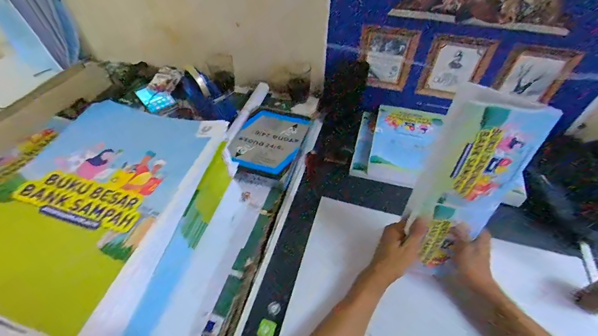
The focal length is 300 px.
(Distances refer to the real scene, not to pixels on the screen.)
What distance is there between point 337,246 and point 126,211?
13.83 inches

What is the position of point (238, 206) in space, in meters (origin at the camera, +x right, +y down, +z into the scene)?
(-0.116, 0.075, 0.568)

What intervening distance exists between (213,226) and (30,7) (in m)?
0.804

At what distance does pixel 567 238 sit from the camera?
0.642 meters

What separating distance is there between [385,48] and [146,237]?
602mm

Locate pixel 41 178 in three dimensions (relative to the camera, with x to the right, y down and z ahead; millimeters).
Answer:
(-334, 14, 383)

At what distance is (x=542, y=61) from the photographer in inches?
24.09

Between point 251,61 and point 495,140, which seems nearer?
point 495,140

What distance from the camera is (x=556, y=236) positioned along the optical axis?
65.2 cm

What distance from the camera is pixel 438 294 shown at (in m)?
0.490

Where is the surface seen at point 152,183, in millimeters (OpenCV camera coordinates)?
(-187, 20, 377)

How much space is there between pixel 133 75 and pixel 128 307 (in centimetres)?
72.8

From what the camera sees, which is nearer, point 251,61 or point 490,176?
point 490,176

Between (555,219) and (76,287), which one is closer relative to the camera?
(76,287)

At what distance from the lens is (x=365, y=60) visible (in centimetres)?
70.0

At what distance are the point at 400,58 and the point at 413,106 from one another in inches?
5.40

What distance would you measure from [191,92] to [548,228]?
2.873 ft

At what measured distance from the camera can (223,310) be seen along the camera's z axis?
45.9 cm

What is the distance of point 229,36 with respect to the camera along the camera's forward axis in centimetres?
73.1

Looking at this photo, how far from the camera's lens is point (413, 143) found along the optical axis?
0.683 m

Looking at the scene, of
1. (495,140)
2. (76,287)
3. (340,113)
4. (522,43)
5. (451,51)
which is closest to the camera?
(495,140)

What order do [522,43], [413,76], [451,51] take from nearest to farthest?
[522,43] < [451,51] < [413,76]

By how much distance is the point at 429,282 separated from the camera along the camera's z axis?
0.494 metres
